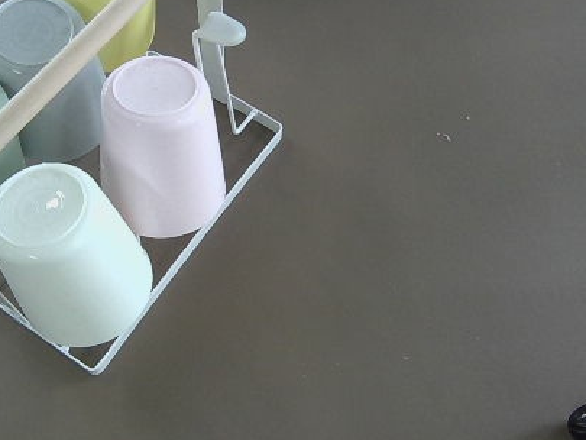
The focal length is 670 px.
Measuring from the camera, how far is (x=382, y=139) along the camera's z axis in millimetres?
531

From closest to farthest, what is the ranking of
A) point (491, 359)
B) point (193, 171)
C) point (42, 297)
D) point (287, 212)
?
point (42, 297)
point (193, 171)
point (491, 359)
point (287, 212)

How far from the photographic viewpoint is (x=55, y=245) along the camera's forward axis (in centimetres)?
29.6

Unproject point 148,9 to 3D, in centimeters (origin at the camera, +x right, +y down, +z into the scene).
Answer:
(-9.0, -13.2, 41.2)

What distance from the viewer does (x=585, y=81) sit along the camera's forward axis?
571 mm

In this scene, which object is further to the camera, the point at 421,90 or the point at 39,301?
the point at 421,90

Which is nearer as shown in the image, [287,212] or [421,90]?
[287,212]

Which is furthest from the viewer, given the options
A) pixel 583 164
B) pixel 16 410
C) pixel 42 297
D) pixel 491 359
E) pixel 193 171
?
pixel 583 164

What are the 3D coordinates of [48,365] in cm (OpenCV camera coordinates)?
(-16.1, 9.6, 43.3)

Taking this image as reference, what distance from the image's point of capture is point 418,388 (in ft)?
1.478

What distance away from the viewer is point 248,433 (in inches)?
16.84

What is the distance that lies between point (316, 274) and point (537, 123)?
0.724ft

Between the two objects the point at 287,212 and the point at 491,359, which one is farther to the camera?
the point at 287,212

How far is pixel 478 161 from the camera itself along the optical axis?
53.0 centimetres

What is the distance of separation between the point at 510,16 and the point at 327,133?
203mm

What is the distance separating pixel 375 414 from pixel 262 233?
144 millimetres

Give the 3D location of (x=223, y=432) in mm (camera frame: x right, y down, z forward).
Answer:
(-44, 134, 427)

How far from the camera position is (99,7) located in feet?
1.234

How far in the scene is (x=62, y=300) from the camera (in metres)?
0.320

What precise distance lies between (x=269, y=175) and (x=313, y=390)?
161 millimetres

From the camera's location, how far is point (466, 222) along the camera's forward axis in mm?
506

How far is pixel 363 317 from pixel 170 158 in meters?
0.194

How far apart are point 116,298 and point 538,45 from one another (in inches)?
16.81
